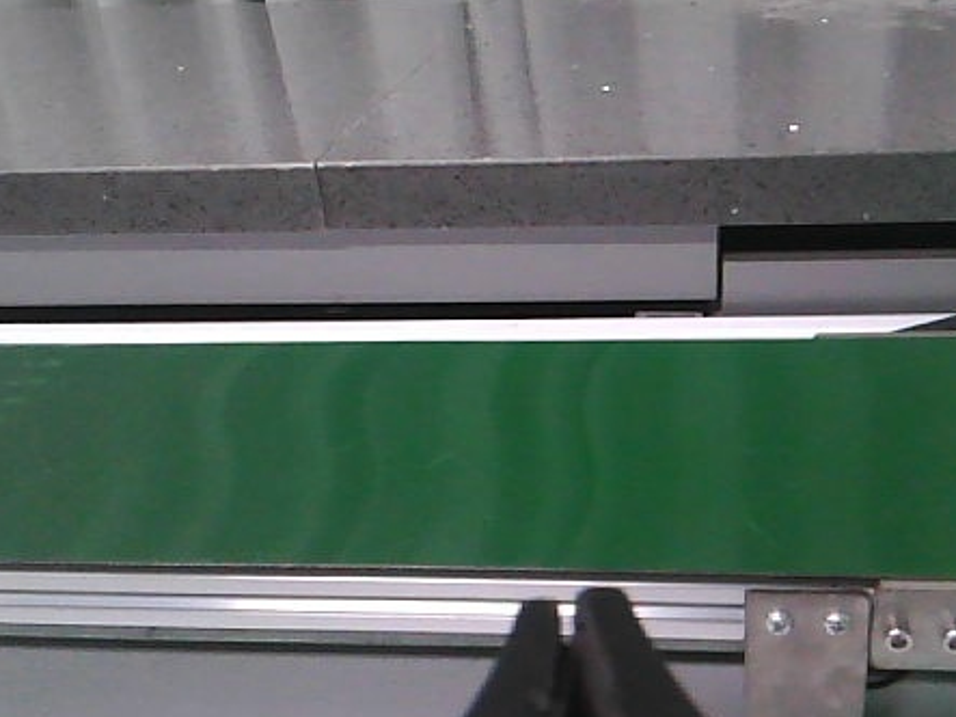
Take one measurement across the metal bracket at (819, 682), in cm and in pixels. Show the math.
Real span ≈ 3.3 cm
Edges: (747, 682), (866, 682)
Span in pixels = 866 - 747 = 119 px
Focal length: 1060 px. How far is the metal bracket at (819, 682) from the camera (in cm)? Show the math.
Depth = focal length · real span / span in pixels = 1060 · 3.3 / 119 = 29.4 cm
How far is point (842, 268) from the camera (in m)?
0.597
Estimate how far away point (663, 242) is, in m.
0.598
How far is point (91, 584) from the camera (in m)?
0.314
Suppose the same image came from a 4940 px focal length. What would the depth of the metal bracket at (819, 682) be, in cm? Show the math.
Depth = focal length · real span / span in pixels = 4940 · 3.3 / 119 = 137.0 cm
